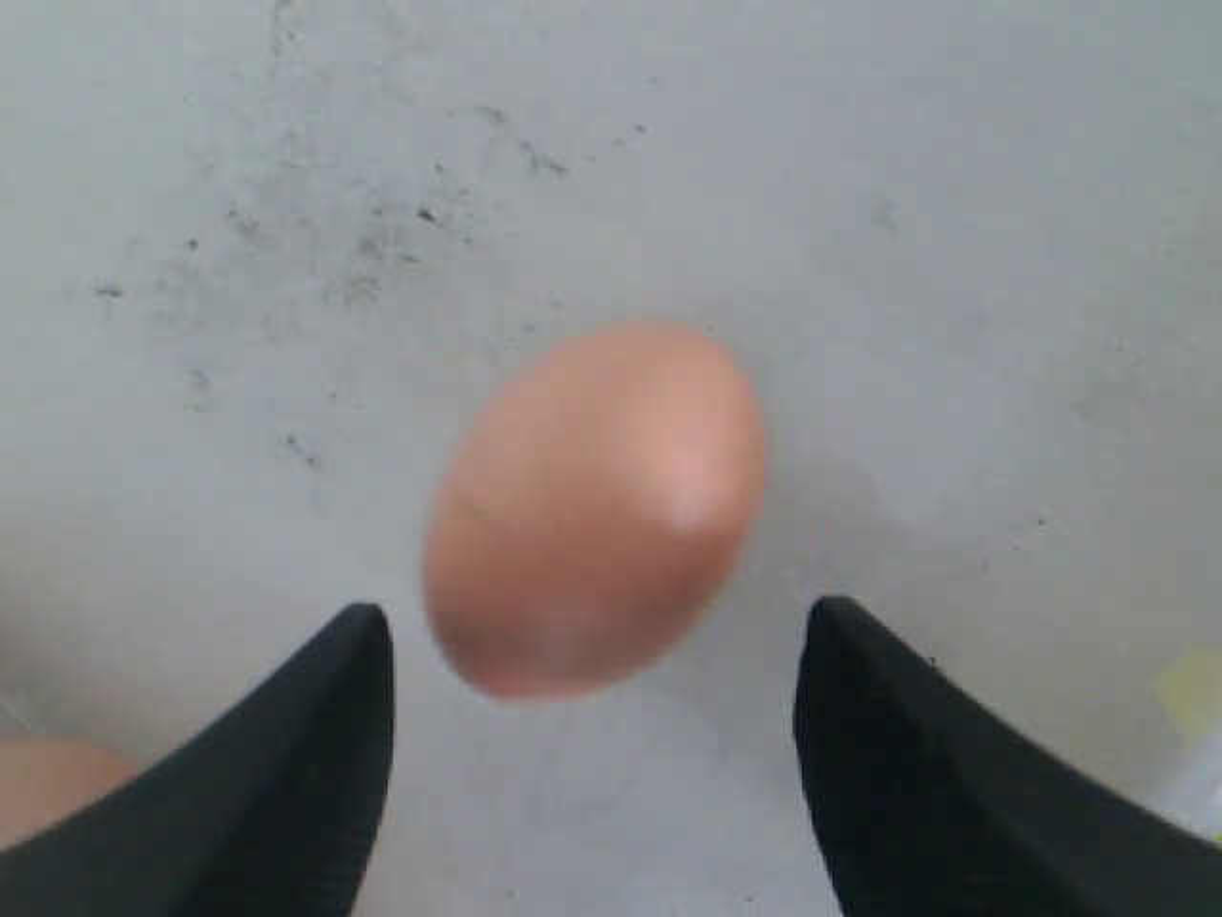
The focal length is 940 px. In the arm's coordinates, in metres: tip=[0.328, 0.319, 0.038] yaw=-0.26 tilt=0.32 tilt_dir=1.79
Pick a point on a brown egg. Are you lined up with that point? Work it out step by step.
Brown egg: pixel (52, 778)
Where the gripper would land: (633, 590)
Gap right in the image ≈ -0.092 m
Gap up in the image ≈ -0.031 m
Image right, in the arm's axes = (cos(yaw), sin(yaw)) = (cos(-0.26), sin(-0.26)) = (0.966, -0.257)
Image up, in the arm's axes = (-sin(yaw), cos(yaw)) = (0.257, 0.966)
Move = gap right · image right + gap up · image up = -0.092 · (0.966, -0.257) + (-0.031) · (0.257, 0.966) = (-0.097, -0.006) m
Goal = tip + move = (0.328, 0.319) + (-0.097, -0.006) = (0.231, 0.313) m
Length of the move = √((-0.097)² + (-0.006)²) = 0.097 m
Lined up (within 0.02 m)? 0.097 ≥ 0.02, so no
